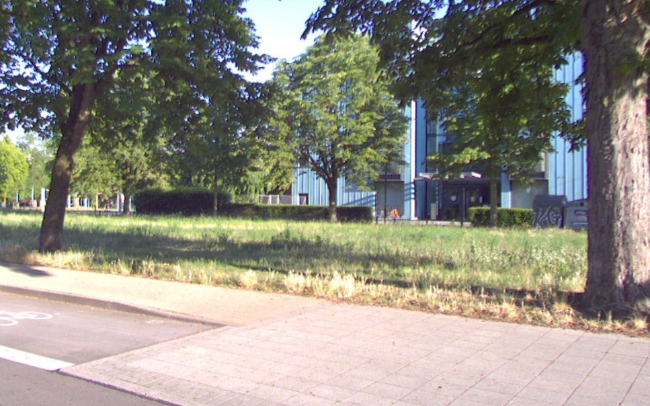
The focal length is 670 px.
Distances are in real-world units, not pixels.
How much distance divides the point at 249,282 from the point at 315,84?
87.4 feet

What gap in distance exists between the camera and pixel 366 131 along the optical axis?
111 ft

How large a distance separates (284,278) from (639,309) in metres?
4.52

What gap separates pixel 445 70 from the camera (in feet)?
42.7

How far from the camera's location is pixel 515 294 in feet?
27.5

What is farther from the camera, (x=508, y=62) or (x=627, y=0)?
(x=508, y=62)

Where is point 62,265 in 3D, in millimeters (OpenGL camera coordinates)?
(-4760, -1126, -11657)

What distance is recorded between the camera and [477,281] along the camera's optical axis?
32.4 ft

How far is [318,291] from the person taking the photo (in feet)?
29.9

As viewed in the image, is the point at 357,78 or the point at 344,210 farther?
the point at 344,210

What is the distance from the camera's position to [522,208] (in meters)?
47.7

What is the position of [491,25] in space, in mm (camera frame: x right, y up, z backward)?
(3010, 3230, -13249)

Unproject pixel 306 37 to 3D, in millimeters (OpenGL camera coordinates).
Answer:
(-302, 2510, -10570)

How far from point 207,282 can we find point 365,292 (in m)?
2.38

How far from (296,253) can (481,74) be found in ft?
17.2

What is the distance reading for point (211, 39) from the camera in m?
11.8

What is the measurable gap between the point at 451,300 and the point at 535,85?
22.9ft

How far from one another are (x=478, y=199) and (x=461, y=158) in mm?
18502

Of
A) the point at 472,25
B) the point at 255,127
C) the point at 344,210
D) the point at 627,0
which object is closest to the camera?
the point at 627,0

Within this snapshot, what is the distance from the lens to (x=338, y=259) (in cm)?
1386

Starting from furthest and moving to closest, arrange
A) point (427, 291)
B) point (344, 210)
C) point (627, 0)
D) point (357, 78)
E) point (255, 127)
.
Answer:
point (344, 210), point (357, 78), point (255, 127), point (427, 291), point (627, 0)

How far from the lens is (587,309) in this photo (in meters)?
7.93

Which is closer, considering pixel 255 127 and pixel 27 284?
pixel 27 284
